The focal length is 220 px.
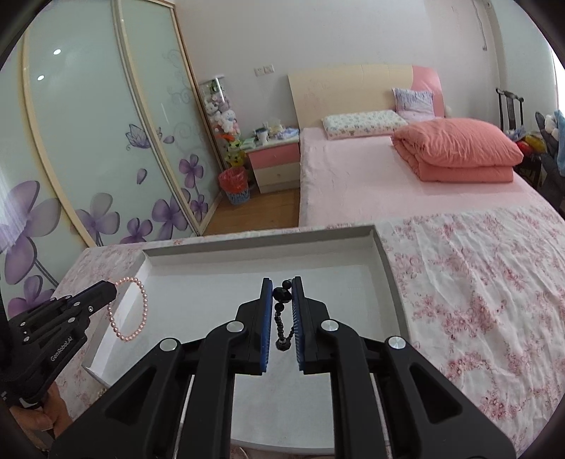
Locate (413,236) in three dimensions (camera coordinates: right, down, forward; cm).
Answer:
(16.6, 0.9, 24.0)

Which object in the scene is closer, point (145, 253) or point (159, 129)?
point (145, 253)

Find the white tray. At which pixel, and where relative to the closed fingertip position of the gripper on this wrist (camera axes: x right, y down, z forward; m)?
[378, 252], offset (0.097, -0.013, 0.077)

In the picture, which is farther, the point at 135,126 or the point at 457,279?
the point at 135,126

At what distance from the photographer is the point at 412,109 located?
146.4 cm

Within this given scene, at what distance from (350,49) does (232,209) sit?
1874mm

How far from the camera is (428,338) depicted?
14.1cm

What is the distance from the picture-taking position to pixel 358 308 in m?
0.185

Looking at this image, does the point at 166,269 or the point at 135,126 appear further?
the point at 135,126

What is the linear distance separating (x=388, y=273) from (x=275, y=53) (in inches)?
82.93

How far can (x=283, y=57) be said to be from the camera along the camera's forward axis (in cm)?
152.5

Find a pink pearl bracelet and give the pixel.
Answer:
(129, 311)

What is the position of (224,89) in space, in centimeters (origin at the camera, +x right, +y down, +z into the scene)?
(-54.2, -131.5, 169.9)

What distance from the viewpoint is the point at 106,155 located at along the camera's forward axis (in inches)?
33.76

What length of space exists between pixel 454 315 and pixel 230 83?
224.3 centimetres

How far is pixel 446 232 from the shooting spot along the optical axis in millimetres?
226

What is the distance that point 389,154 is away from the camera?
1137 millimetres

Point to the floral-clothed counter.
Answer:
(477, 300)

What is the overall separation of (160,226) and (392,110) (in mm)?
2109

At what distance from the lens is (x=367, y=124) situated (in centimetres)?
141.1
